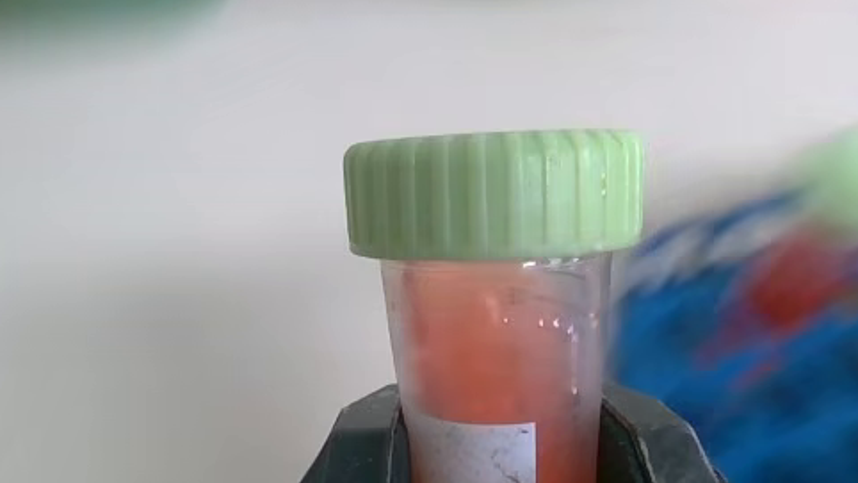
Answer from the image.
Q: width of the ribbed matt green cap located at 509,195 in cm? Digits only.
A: 1.2
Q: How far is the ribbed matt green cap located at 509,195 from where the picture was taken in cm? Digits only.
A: 6.7
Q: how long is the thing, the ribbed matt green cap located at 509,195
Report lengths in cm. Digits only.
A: 3.1
